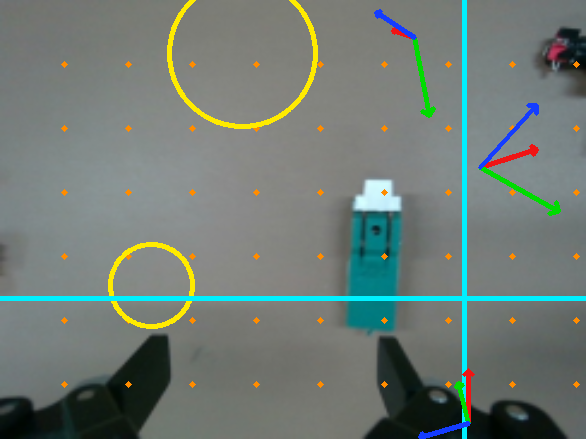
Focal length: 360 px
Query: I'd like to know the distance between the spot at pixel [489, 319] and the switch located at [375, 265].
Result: Approx. 0.12 m.
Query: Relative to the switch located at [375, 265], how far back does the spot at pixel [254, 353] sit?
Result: Approx. 0.05 m.
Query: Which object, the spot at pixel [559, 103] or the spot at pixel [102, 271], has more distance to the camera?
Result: The spot at pixel [102, 271].
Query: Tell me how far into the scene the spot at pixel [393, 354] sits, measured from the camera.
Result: Approx. 0.13 m.
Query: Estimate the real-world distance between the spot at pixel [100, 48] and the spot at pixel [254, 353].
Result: Approx. 0.39 m.
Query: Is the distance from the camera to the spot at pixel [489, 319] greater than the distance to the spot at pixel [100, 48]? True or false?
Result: False.
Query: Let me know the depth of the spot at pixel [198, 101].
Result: Approx. 0.39 m.
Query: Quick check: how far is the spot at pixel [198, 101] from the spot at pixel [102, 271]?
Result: Approx. 0.22 m.
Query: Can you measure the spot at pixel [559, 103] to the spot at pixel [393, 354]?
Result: Approx. 0.33 m.
